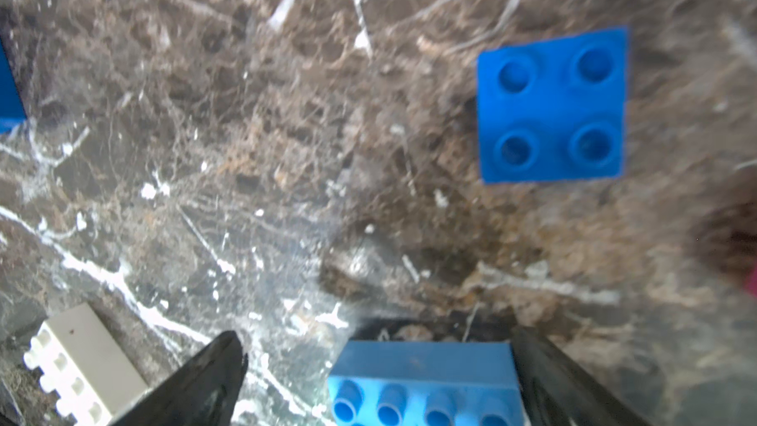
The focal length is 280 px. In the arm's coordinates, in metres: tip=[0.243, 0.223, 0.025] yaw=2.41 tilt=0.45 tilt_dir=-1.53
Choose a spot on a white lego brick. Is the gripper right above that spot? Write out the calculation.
White lego brick: pixel (87, 369)
Where the gripper would land: (393, 315)
Error right in the image ≈ -0.171 m
Error up in the image ≈ -0.055 m
Image right, in the arm's axes = (cos(yaw), sin(yaw)) = (cos(2.41), sin(2.41)) = (-0.744, 0.668)
Image up, in the arm's axes = (-sin(yaw), cos(yaw)) = (-0.668, -0.744)
Move = error right · image right + error up · image up = -0.171 · (-0.744, 0.668) + (-0.055) · (-0.668, -0.744) = (0.164, -0.073) m
New position = tip + move = (0.243, 0.223) + (0.164, -0.073) = (0.407, 0.150) m
Distance to move = √(0.164² + (-0.073)²) = 0.180 m
Lined up (within 0.02 m)? 0.180 ≥ 0.02, so no
